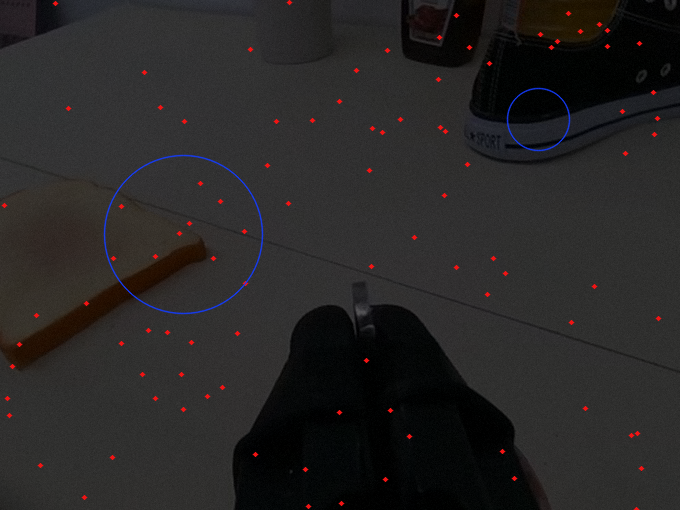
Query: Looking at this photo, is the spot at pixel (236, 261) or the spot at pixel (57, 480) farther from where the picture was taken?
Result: The spot at pixel (236, 261) is deeper.
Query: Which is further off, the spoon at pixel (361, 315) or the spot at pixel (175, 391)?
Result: The spot at pixel (175, 391) is deeper.
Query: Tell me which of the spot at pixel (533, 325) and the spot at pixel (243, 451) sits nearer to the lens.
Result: Pretty sure it's the spot at pixel (243, 451).
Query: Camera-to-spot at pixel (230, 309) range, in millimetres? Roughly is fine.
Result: The camera is 272 millimetres from the spot at pixel (230, 309).
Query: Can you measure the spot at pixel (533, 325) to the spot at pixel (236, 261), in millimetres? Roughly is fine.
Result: Best guess: 158 millimetres.
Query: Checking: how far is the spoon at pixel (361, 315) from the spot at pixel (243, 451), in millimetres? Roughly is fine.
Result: Best guess: 31 millimetres.
